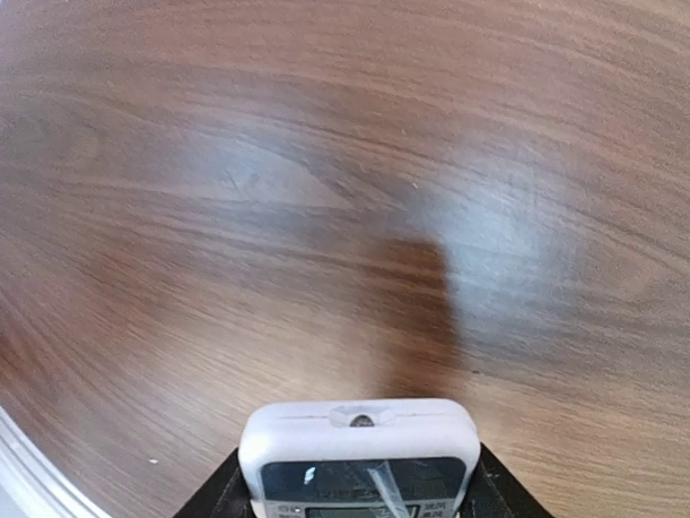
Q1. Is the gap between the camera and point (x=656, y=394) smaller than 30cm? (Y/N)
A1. Y

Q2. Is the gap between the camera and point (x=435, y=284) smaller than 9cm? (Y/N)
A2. N

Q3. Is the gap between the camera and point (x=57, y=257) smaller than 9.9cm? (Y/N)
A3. N

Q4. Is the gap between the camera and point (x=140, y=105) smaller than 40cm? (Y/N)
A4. Y

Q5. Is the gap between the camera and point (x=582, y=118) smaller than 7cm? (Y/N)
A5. N

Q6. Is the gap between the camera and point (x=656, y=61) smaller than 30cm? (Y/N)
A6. Y

